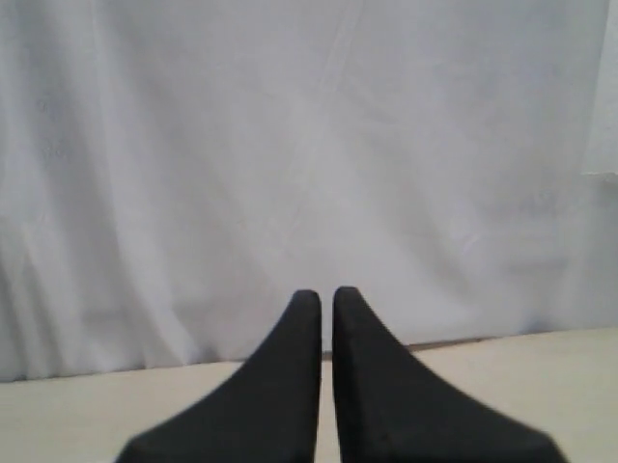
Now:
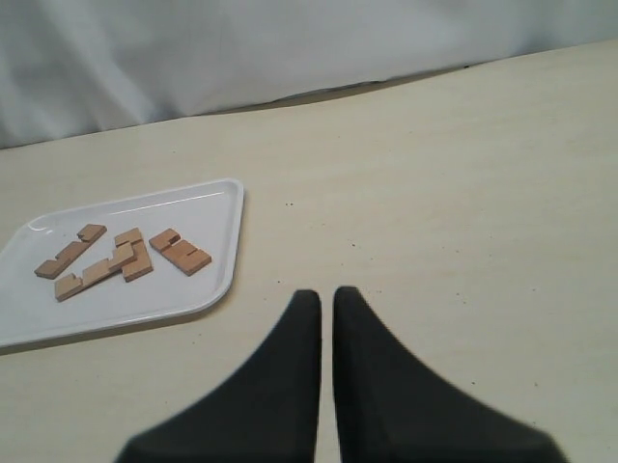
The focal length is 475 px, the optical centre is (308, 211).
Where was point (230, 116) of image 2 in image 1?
hidden
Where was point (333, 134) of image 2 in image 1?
hidden
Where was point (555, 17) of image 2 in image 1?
[553, 305]
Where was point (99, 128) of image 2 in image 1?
[145, 366]
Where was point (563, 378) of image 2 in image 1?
out of view
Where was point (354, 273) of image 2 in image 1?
out of view
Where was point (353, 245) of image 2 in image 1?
out of view
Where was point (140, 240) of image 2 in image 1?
out of view
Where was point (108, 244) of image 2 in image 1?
out of view
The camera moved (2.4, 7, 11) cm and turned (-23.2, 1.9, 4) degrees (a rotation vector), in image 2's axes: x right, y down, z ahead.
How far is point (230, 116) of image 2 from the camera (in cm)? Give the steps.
Same point in image 1: hidden, so can't triangulate
Depth ≈ 70.5 cm
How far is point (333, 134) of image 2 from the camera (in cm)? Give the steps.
Same point in image 1: hidden, so can't triangulate
Depth ≈ 58.8 cm
